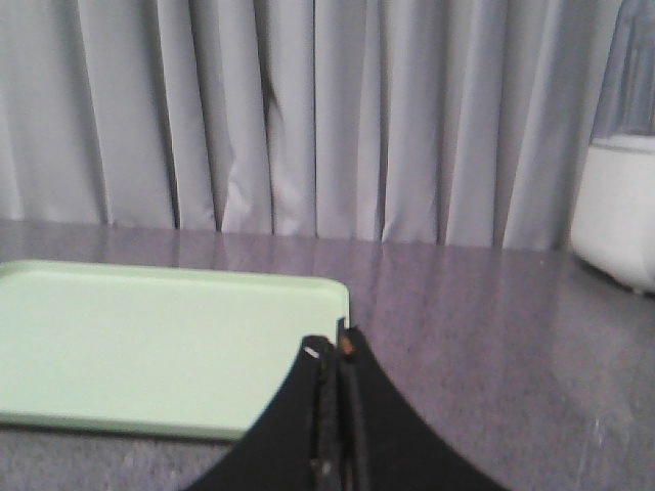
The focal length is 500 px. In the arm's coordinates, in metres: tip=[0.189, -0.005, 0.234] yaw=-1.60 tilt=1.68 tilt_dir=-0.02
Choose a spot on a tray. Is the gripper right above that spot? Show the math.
Tray: at (115, 348)
Spot straight below the gripper: below the image
Error right in the image ≈ -0.171 m
Error up in the image ≈ 0.259 m
Image right, in the arm's axes = (cos(yaw), sin(yaw)) = (cos(-1.60), sin(-1.60)) = (-0.029, -1.000)
Image up, in the arm's axes = (-sin(yaw), cos(yaw)) = (1.000, -0.029)
Move = error right * image right + error up * image up = -0.171 * (-0.029, -1.000) + 0.259 * (1.000, -0.029) = (0.264, 0.163) m
Goal = tip + move = (0.189, -0.005) + (0.264, 0.163) = (0.453, 0.158) m
Length of the move = sqrt(0.264^2 + 0.163^2) = 0.310 m
Lined up (within 0.02 m)? 0.310 >= 0.02, so no
